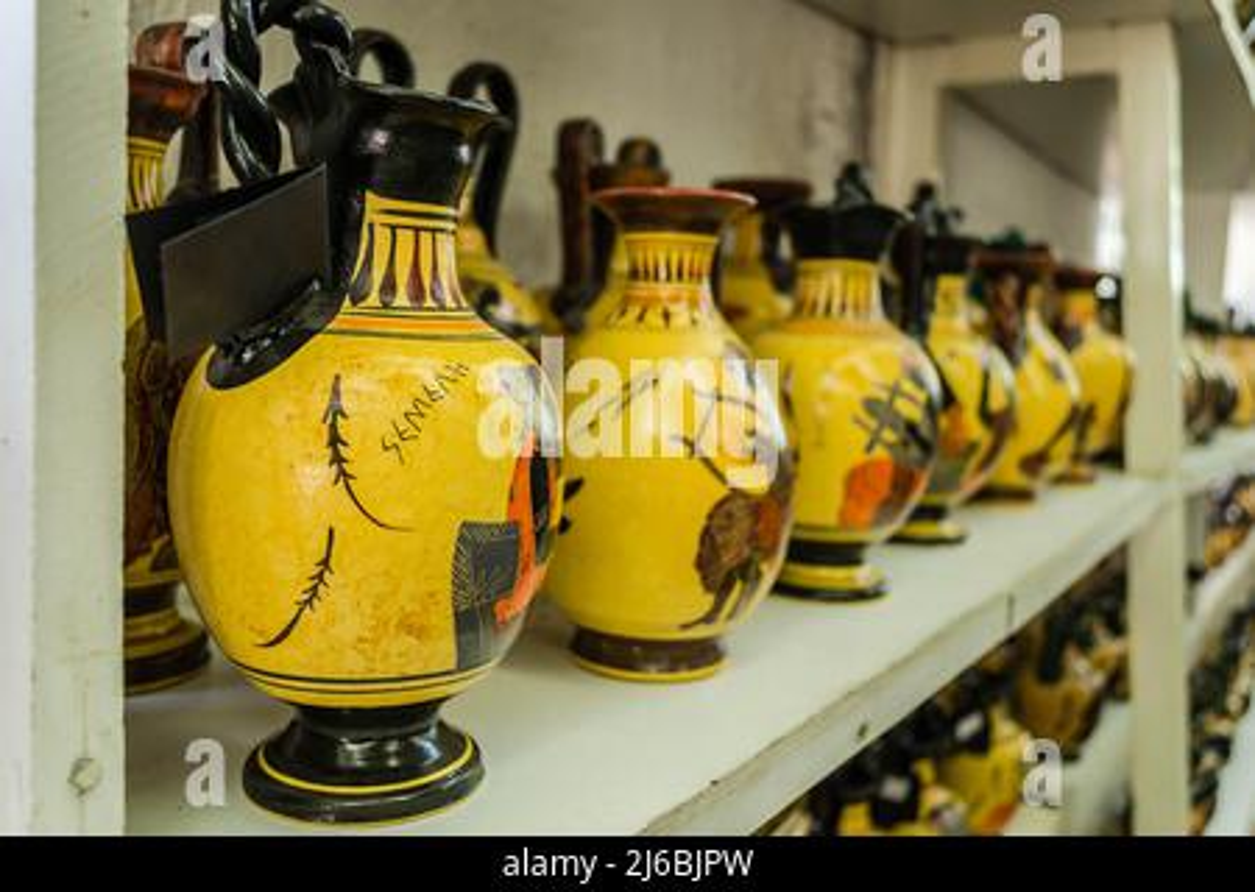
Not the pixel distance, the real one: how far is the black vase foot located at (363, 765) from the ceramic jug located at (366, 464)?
about 108 mm
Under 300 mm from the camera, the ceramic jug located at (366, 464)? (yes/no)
no
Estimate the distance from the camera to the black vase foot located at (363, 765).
about 612 mm
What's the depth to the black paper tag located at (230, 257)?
about 559 mm
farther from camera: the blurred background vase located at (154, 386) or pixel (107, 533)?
the blurred background vase located at (154, 386)
